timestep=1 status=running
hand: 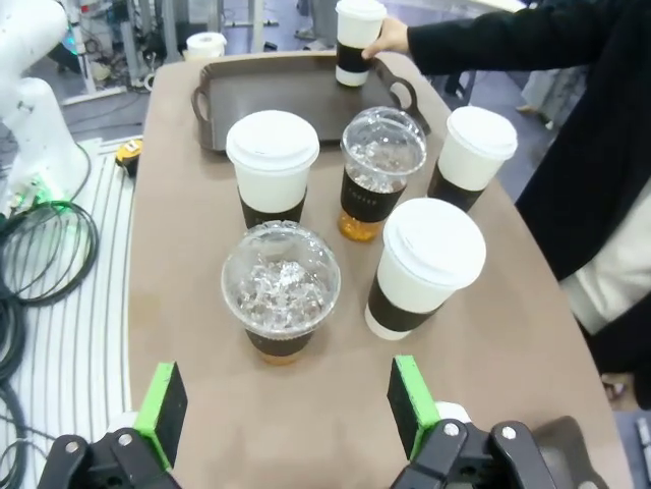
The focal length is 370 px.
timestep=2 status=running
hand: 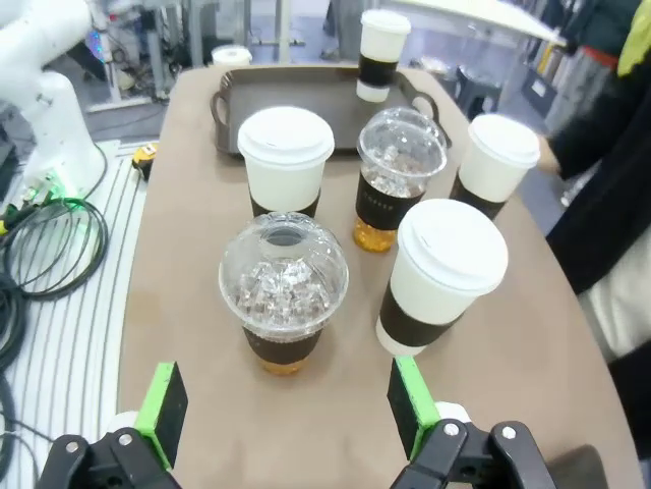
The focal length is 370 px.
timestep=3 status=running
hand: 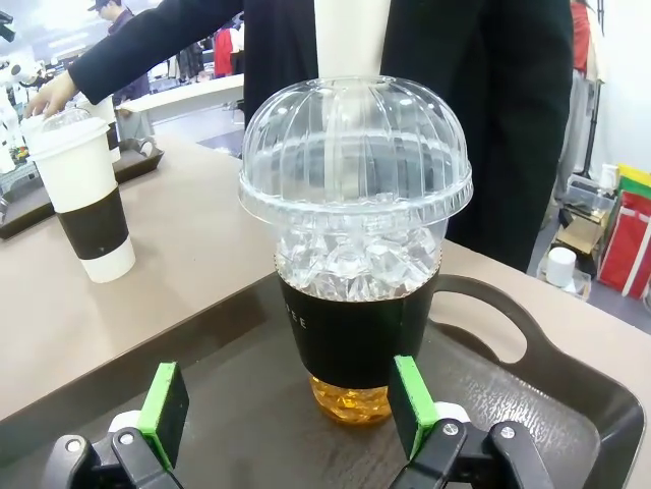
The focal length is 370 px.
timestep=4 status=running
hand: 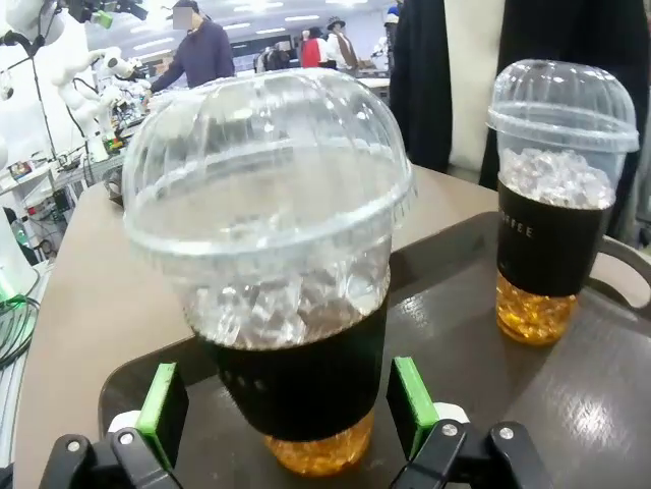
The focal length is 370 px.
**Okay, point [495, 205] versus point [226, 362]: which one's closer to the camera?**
point [226, 362]

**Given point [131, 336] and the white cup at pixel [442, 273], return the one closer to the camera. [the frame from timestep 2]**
white cup at pixel [442, 273]

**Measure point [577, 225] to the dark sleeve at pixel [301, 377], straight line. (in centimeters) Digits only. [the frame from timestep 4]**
15.8

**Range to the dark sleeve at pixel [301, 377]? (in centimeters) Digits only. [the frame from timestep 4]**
10.8

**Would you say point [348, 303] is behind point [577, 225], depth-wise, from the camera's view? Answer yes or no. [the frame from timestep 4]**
no

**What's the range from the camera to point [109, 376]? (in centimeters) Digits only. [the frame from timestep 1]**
47.4

